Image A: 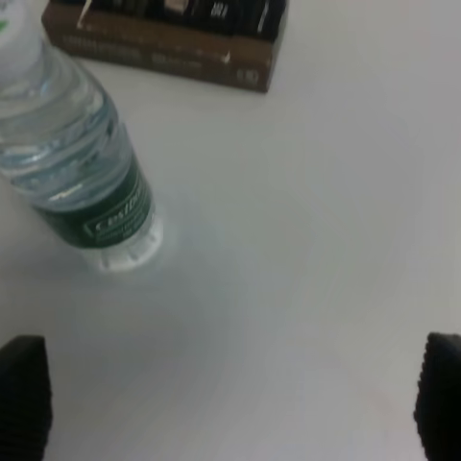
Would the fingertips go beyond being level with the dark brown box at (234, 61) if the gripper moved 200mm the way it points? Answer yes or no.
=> No.
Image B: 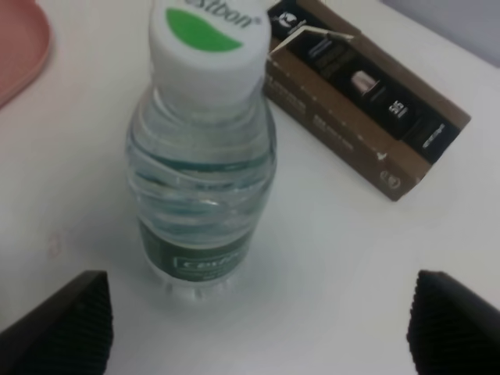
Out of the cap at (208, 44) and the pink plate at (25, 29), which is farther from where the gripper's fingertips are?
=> The pink plate.
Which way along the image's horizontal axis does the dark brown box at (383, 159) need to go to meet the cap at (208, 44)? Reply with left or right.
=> Left.
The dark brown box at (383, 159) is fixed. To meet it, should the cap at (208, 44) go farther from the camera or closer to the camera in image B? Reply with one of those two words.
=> Farther.
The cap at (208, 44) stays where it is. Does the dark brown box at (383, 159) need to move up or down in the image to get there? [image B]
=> Up.
